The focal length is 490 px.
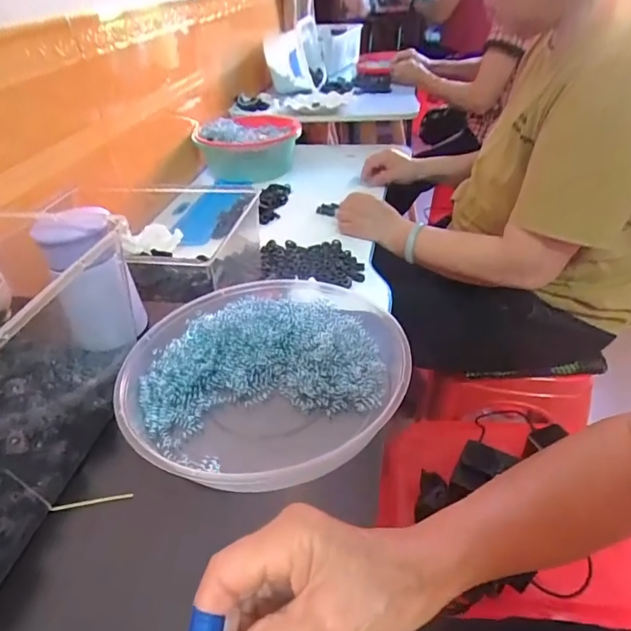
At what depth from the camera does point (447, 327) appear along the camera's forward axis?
758 millimetres

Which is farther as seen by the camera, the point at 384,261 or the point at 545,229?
the point at 384,261

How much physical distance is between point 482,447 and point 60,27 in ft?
2.710

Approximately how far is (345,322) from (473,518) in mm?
213

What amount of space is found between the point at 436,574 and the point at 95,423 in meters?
0.277

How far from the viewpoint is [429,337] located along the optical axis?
0.772m

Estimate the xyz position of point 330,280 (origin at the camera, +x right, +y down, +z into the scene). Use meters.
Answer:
(0.023, -0.053, 0.729)

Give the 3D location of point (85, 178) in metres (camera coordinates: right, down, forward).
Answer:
(-0.397, -0.237, 0.841)

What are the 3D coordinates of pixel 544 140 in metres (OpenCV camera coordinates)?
(0.300, -0.230, 0.640)

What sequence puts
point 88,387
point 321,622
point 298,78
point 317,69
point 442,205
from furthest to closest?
point 317,69, point 298,78, point 442,205, point 88,387, point 321,622

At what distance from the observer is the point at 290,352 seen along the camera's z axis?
1.447ft

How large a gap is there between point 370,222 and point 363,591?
65.5 cm

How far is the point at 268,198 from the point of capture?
96.8 cm

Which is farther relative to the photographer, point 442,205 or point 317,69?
point 317,69

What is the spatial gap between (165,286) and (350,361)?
33.8 cm

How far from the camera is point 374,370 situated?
1.378ft

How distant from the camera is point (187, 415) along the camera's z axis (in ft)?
1.318

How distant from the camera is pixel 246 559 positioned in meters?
0.226

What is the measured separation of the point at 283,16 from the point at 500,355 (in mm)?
1695

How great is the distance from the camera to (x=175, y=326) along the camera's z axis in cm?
46.0

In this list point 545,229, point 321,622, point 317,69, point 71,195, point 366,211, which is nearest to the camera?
point 321,622

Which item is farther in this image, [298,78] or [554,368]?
[298,78]

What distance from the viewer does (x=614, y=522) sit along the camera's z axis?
30.3cm
